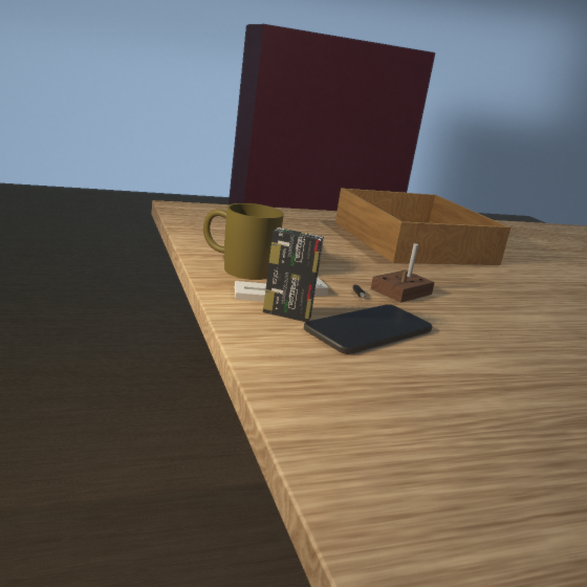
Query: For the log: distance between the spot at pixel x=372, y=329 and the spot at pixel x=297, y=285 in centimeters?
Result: ~10.2 centimeters
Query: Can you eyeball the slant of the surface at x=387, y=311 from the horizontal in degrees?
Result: ~0 deg
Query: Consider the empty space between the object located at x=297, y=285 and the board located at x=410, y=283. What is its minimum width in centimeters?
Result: ~15.5 centimeters
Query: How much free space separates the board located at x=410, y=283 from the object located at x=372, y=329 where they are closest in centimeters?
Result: ~3.7 centimeters
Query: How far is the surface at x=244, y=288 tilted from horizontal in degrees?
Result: ~2 deg
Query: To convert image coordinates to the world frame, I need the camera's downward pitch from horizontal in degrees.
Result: ~21 deg
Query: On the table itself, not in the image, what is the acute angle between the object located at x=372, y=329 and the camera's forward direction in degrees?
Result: ~47 deg
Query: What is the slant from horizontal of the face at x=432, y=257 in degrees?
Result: ~90 deg
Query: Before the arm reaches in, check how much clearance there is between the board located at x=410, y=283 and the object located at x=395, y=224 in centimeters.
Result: ~9.2 centimeters
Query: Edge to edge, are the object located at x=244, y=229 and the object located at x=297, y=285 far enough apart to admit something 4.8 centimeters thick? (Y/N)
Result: Y
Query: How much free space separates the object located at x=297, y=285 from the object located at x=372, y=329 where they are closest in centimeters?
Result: ~0.8 centimeters
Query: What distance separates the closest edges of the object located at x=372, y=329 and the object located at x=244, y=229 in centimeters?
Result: ~14.5 centimeters
